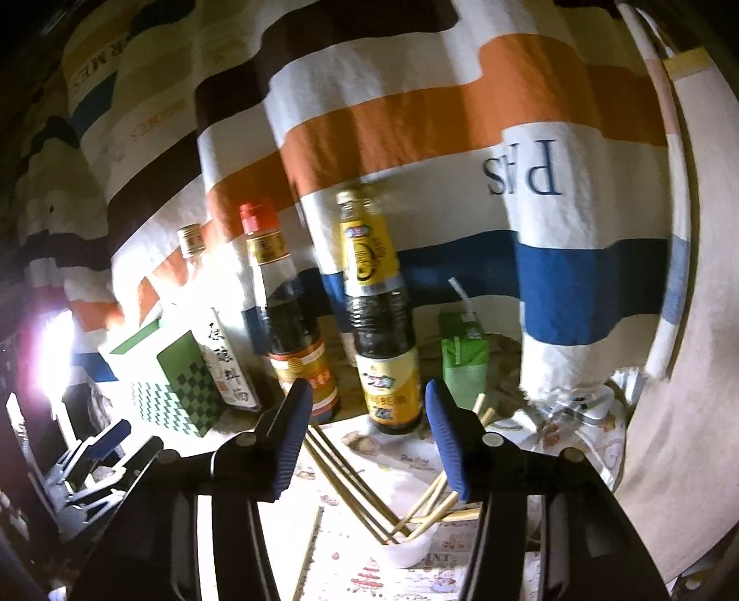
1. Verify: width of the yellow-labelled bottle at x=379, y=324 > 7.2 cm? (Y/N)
N
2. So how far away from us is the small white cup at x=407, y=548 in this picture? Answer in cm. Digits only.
20.0
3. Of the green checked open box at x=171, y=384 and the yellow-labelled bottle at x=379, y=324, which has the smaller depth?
yellow-labelled bottle
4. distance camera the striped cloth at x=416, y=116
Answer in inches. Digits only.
7.9
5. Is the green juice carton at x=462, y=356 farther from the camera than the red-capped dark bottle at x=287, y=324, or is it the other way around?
red-capped dark bottle
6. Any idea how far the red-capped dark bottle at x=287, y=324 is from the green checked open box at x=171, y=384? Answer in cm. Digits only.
17.7
